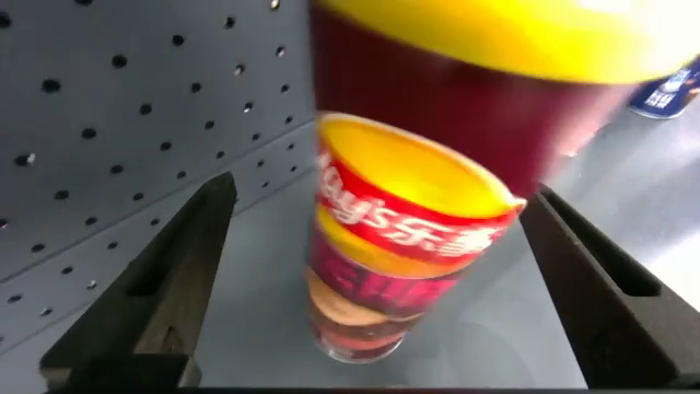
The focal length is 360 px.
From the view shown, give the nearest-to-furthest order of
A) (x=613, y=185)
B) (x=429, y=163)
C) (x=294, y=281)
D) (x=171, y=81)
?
(x=429, y=163) < (x=171, y=81) < (x=294, y=281) < (x=613, y=185)

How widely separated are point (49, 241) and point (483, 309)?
25.6 centimetres

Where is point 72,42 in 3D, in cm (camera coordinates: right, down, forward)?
(-11.5, -6.6, 14.6)

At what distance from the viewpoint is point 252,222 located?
10.47 inches

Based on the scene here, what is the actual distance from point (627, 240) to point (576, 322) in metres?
0.229

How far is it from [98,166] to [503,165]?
7.94 inches

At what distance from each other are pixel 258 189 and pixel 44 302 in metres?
0.144

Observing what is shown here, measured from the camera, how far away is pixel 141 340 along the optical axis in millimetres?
70

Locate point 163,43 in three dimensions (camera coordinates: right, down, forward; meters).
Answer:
(-0.087, -0.074, 0.165)

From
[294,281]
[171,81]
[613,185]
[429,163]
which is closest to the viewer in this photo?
[429,163]

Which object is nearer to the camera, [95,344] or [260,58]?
[95,344]

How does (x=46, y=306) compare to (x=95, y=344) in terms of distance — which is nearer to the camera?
(x=95, y=344)

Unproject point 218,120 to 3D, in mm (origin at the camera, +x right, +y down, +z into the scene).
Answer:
(-78, -48, 210)

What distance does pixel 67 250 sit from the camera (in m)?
0.201

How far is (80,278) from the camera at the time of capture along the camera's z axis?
0.217 meters

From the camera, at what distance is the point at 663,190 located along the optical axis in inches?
11.64

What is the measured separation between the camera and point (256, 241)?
0.257m

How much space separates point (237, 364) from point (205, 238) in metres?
0.140

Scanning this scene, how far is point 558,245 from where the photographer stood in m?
0.097

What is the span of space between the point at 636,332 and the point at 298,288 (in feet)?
0.636

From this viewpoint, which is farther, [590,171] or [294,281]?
[590,171]

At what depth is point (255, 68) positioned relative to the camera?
0.670ft

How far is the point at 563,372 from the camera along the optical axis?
20.8 cm
